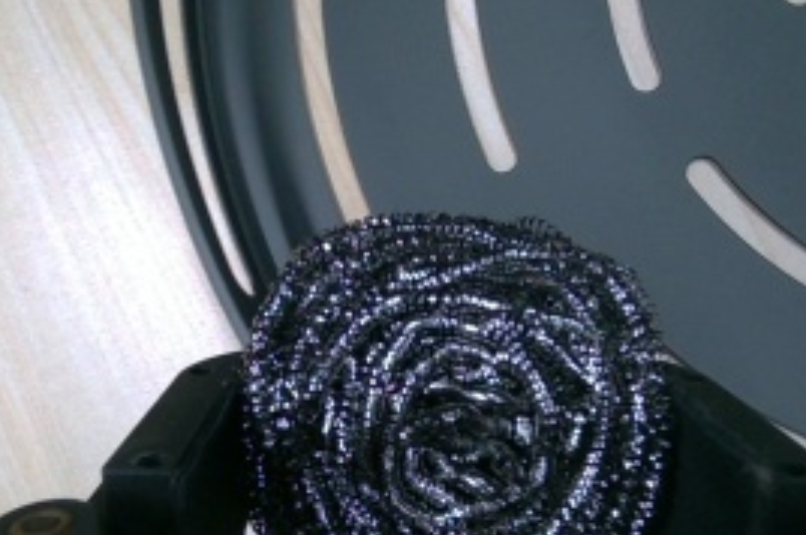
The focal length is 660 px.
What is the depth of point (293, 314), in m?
0.083
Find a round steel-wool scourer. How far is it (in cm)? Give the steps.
Pixel: (458, 404)
Opposite edges: (248, 432), (666, 432)
Span in the image = 666 - 248 = 418 px
True span ~ 5.3 cm
Depth = focal length * true span / span in the image = 660 * 5.3 / 418 = 8.4 cm
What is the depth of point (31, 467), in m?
0.186
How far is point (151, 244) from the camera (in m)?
0.181
